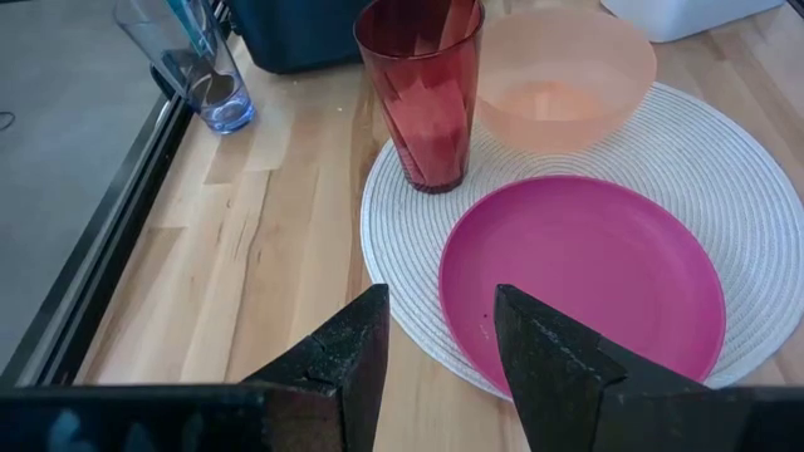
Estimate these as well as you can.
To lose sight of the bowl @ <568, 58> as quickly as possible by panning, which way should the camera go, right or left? left
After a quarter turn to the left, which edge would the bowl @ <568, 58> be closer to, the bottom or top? top
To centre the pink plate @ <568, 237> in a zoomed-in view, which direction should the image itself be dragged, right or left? left
